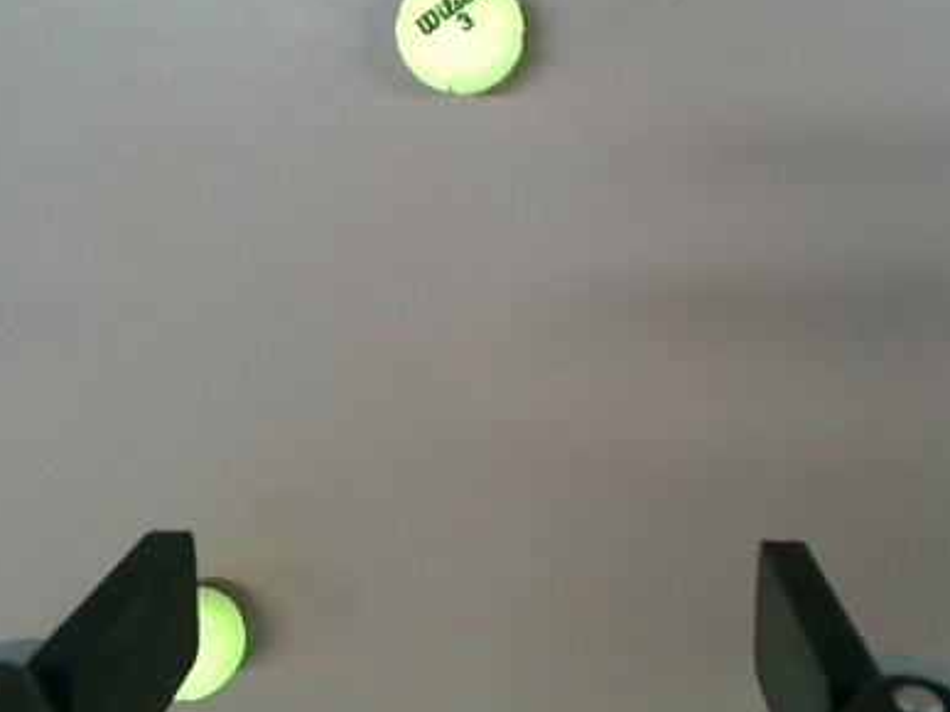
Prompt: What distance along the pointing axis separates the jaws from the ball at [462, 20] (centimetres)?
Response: Roughly 34 centimetres.

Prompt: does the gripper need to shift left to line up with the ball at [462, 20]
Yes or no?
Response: yes

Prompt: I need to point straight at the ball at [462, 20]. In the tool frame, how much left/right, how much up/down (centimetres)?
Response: 3 centimetres left; 14 centimetres up.

